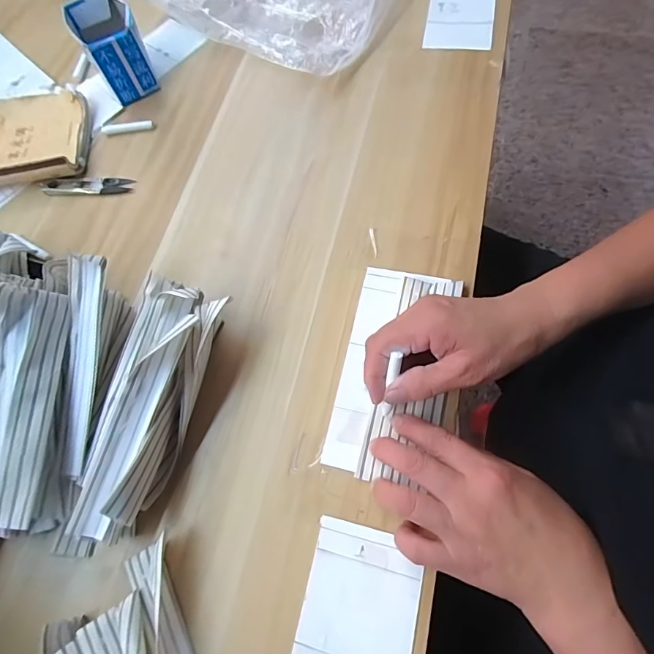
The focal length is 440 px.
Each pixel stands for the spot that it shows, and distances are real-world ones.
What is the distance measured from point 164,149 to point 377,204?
0.834ft

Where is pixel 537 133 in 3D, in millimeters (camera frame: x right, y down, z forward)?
(652, -599, 1348)

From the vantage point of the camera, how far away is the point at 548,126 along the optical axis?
1.355 meters

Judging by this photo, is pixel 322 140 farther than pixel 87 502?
Yes

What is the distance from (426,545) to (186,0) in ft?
2.105

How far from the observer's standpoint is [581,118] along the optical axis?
1.348 meters

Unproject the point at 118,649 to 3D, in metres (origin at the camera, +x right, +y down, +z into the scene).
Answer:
(-0.140, 0.216, 0.291)

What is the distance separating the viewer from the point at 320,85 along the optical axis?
0.492m

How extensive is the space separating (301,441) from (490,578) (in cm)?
15.6

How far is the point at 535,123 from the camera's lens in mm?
1365

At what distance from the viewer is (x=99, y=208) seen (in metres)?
0.467

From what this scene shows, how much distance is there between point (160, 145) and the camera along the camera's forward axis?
492 millimetres

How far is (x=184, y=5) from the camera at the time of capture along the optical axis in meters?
0.536

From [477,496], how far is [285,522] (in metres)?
0.146

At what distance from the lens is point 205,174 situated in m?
0.453

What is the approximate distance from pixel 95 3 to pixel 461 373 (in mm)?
565

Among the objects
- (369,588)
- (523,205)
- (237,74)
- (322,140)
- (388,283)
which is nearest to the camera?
(369,588)

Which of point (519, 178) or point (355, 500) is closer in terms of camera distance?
point (355, 500)

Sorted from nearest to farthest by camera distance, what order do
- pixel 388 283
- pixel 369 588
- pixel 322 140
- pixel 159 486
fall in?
pixel 369 588
pixel 159 486
pixel 388 283
pixel 322 140

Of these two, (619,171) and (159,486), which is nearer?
(159,486)

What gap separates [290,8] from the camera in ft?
1.774

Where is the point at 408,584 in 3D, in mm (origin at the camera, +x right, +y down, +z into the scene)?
(56, 175, 297)

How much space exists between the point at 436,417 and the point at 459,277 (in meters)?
0.124
